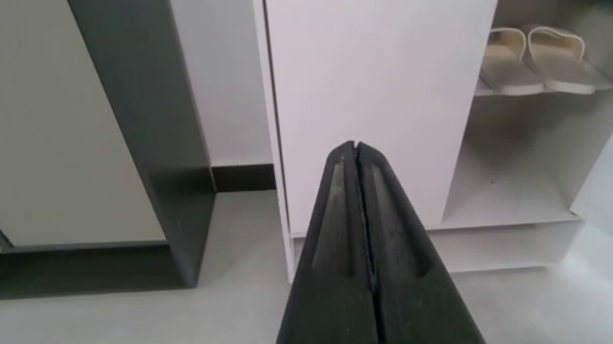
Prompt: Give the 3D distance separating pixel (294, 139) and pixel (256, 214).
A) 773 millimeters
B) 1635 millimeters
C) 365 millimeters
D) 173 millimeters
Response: C

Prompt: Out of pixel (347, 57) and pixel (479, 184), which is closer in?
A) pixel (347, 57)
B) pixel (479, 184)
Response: A

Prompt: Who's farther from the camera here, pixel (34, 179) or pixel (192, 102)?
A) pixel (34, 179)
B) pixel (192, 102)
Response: B

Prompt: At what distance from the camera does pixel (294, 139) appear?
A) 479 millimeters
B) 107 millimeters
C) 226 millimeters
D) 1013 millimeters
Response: A

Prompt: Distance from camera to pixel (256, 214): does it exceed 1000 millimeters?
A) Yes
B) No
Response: B

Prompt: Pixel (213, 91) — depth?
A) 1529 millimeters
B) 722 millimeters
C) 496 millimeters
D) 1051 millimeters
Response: B

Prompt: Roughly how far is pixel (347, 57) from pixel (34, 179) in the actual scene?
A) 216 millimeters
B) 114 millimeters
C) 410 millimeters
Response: C

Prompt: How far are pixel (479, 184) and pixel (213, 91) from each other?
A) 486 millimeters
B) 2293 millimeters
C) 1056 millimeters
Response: A

